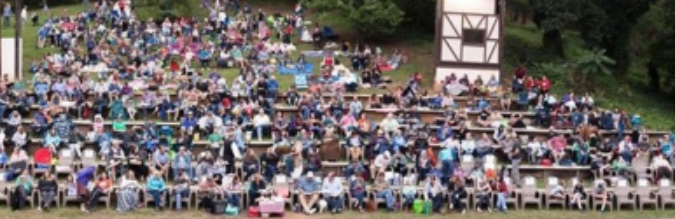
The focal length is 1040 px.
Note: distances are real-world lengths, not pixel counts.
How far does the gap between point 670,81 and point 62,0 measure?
91.8ft

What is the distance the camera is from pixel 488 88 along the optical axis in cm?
3280

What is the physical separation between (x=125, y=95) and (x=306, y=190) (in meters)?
8.61

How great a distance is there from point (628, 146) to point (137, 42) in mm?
17230

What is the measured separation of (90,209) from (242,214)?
3.20 meters

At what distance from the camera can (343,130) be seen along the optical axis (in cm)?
2674

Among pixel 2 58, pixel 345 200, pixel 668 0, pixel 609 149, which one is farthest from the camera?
pixel 668 0

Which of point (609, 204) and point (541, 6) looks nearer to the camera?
point (609, 204)

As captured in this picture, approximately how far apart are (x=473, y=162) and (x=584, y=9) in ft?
48.8

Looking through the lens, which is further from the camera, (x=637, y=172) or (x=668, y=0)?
(x=668, y=0)

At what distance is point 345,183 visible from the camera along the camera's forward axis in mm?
23071

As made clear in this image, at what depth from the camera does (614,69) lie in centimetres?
3977

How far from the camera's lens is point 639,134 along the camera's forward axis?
28142 millimetres

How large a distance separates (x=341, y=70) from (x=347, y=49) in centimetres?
447

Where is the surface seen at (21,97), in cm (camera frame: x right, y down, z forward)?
(-878, -35, 2839)

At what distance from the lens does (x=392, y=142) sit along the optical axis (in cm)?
2554

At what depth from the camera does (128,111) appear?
91.2 feet

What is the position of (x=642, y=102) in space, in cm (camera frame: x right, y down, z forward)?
(1055, -24, 3750)

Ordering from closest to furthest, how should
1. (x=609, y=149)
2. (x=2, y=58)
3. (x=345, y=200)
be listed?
1. (x=345, y=200)
2. (x=609, y=149)
3. (x=2, y=58)

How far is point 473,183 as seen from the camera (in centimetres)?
2356

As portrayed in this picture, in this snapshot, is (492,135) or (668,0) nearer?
(492,135)

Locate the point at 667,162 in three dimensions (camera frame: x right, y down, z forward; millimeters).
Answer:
(7941, 1276, 26184)

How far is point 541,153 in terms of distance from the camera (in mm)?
26184
